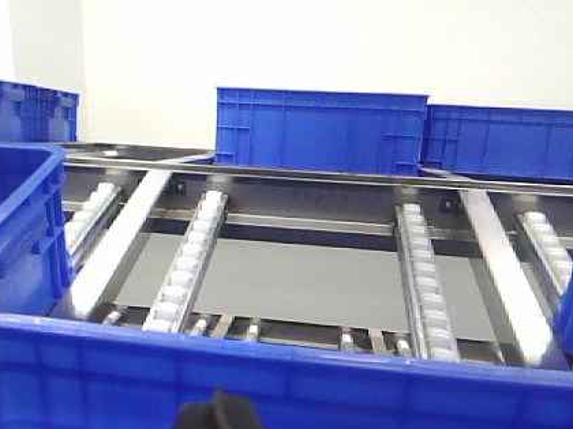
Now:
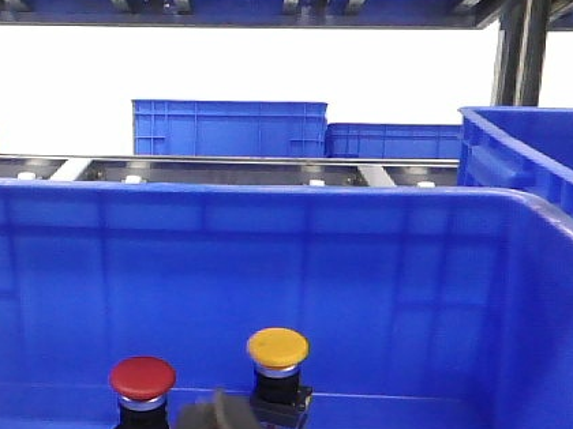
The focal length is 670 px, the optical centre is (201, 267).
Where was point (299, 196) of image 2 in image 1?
[399, 376]
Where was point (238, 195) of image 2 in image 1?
[328, 366]
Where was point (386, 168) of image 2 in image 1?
[490, 194]
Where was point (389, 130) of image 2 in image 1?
[495, 114]
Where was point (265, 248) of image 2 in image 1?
[355, 418]
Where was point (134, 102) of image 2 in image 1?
[219, 90]
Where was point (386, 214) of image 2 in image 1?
[498, 400]
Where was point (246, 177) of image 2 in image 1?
[333, 196]
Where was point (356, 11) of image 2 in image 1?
out of view
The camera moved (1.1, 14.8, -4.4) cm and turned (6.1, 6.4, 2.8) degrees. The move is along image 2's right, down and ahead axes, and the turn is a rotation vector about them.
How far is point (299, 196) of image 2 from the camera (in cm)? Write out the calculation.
Match in image 1: (399, 376)
Lens distortion: small
Corrected for the turn = (399, 376) rotated by (-6.1, -6.4, -2.8) degrees = (330, 439)
Parallax in y = 439 − 196 = 243 px
Pixels from centre = 439 − 267 = 172 px
Depth = (focal length × move down − pixels from centre × move ahead) ÷ parallax = (670 × 14.8 − 172 × (-4.4)) ÷ 243 = (9916 − (-756.8)) ÷ 243 = 10672.8 ÷ 243 = 43.9 cm
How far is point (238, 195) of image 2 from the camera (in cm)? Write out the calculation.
Match in image 1: (328, 366)
Lens distortion: small
Corrected for the turn = (328, 366) rotated by (-6.1, -6.4, -2.8) degrees = (260, 434)
Parallax in y = 434 − 195 = 239 px
Pixels from centre = 434 − 267 = 167 px
Depth = (focal length × move down − pixels from centre × move ahead) ÷ parallax = (670 × 14.8 − 167 × (-4.4)) ÷ 239 = (9916 − (-734.8)) ÷ 239 = 10650.8 ÷ 239 = 44.6 cm
